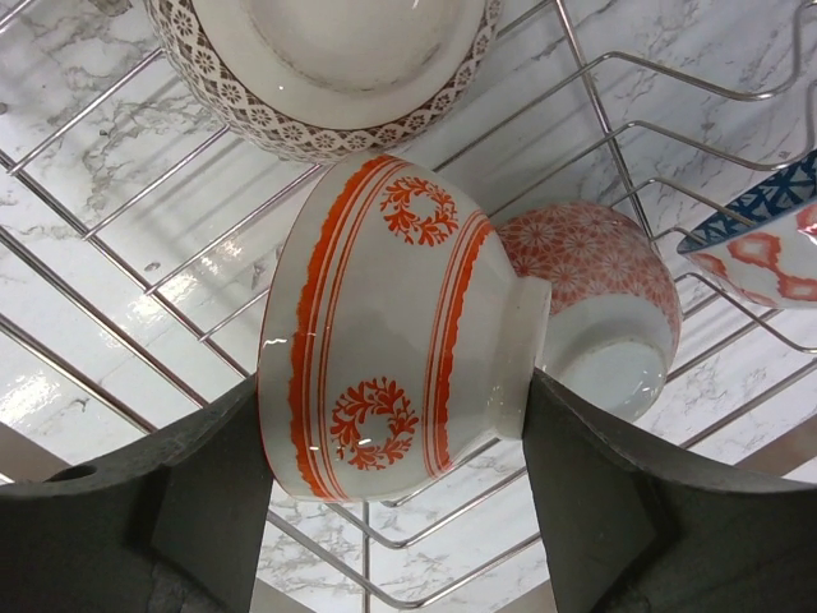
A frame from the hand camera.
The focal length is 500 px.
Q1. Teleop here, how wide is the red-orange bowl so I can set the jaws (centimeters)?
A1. 6.6 centimeters

